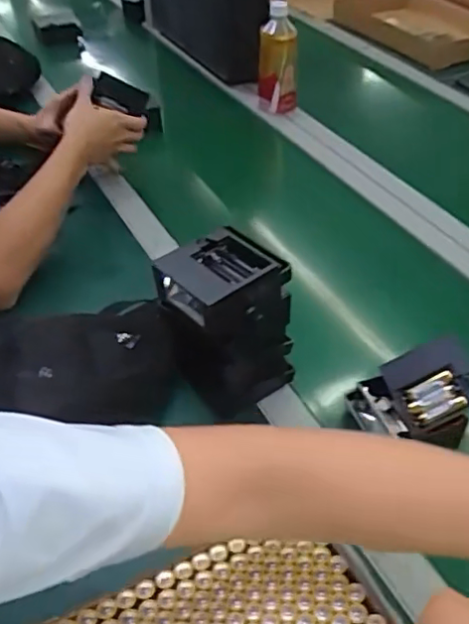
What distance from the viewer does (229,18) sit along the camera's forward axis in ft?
4.073

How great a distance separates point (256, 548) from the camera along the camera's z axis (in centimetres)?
44.5

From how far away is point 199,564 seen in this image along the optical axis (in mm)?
439

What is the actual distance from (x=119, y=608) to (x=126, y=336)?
0.252 m

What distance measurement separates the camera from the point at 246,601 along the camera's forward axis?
416 mm

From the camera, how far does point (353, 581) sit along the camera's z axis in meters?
0.418

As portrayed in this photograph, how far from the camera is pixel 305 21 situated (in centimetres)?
170.5

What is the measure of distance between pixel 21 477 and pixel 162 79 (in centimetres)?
153.8

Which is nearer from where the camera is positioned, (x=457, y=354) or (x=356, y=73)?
(x=457, y=354)

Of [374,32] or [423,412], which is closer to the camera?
[423,412]

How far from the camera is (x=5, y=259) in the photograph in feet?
2.560

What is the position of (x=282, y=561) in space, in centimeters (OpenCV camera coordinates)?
(3.7, 18.9, 43.6)

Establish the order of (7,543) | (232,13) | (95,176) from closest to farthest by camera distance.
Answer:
(7,543), (95,176), (232,13)

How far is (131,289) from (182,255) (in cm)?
29.2

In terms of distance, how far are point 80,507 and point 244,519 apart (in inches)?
4.06

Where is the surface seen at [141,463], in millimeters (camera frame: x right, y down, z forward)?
(-51, 85, 331)

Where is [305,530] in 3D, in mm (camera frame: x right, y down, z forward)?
(45, 137, 362)

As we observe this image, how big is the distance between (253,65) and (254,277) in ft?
2.894

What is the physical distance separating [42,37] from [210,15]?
587 mm

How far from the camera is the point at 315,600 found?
41.3 centimetres

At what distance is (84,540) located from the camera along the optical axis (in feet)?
1.026

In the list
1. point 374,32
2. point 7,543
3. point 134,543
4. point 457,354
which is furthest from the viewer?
point 374,32

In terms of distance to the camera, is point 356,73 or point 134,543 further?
point 356,73
